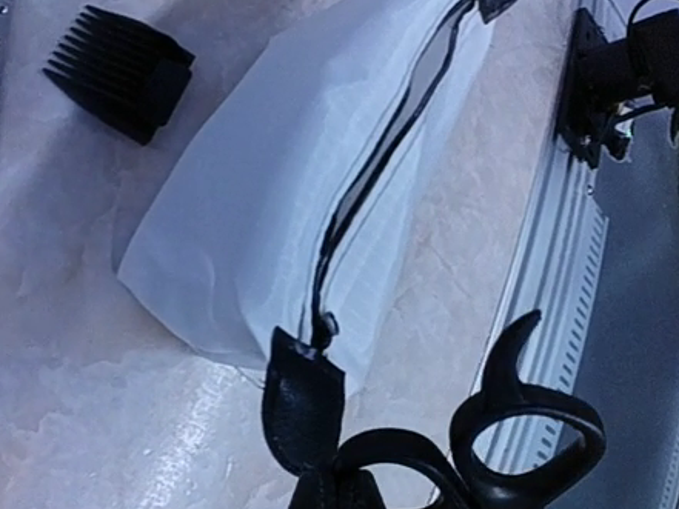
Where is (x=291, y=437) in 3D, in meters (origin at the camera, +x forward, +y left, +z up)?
(0.134, 0.012, -0.047)

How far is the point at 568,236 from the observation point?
44.7 cm

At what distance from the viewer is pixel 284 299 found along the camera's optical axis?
0.494ft

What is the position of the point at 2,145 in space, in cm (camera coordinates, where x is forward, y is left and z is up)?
(19.0, 13.8, 4.3)

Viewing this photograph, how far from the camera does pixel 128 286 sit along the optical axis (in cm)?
21.6

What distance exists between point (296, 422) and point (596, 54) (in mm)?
494

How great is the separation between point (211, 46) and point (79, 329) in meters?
0.151

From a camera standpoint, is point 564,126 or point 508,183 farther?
point 564,126

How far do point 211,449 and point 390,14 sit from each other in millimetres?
203

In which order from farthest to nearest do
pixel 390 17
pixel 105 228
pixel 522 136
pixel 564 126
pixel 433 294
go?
pixel 564 126 → pixel 522 136 → pixel 433 294 → pixel 105 228 → pixel 390 17

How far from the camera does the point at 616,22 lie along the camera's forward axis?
614 millimetres

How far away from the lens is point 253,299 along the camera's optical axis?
0.145m

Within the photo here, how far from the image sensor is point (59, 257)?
20.3 cm

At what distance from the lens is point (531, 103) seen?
437mm

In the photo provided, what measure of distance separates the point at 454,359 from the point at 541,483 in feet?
0.830

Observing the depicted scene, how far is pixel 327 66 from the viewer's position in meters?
0.178

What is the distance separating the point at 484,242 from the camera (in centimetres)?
37.4

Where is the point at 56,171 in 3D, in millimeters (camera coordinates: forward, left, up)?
(204, 118, 34)

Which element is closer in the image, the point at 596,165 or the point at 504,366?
the point at 504,366

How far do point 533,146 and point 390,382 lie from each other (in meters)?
0.243

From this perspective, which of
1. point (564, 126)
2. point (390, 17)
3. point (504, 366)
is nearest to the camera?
point (504, 366)

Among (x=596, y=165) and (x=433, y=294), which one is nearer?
(x=433, y=294)

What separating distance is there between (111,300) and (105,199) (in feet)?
0.142
